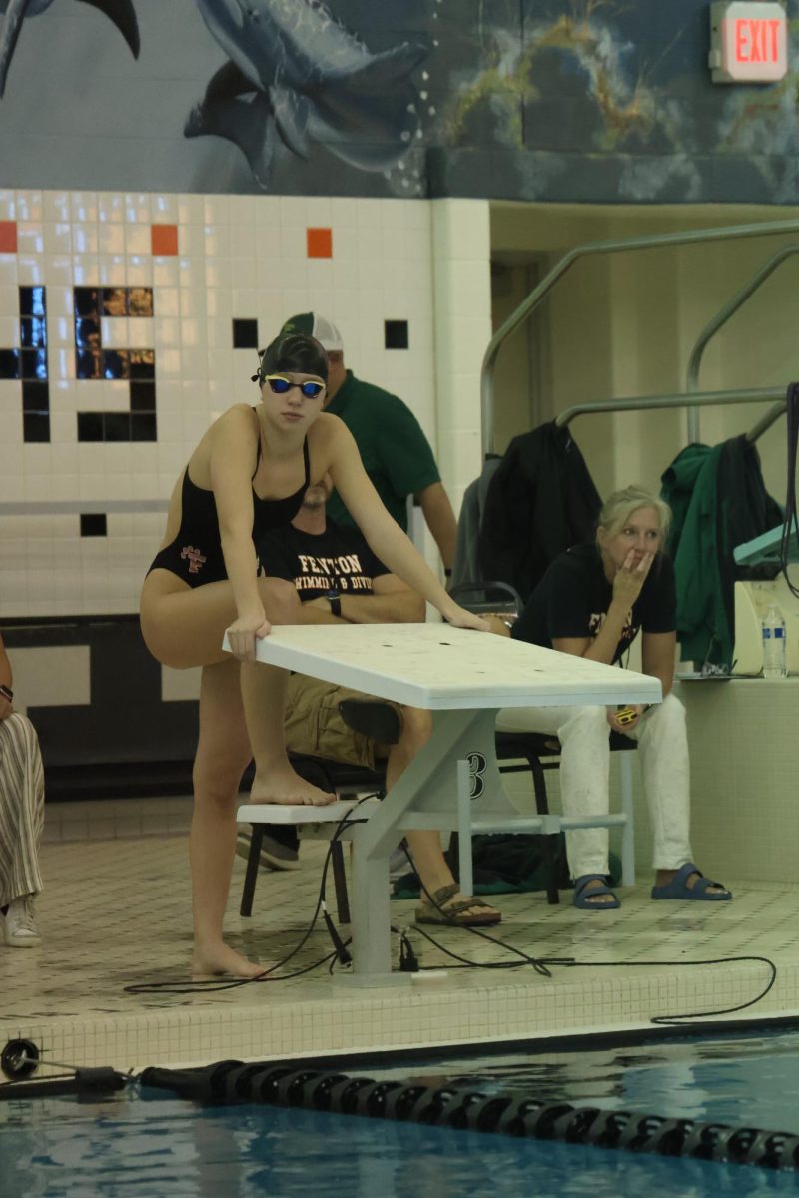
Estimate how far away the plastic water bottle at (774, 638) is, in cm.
1332.0
